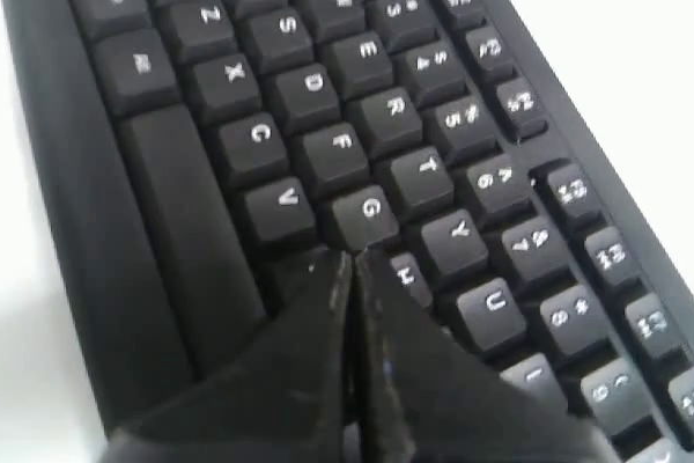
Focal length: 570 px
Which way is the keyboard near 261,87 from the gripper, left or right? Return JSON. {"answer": "left"}
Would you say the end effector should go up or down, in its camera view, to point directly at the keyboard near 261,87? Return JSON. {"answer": "up"}
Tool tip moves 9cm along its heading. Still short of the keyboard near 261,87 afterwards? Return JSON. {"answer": false}
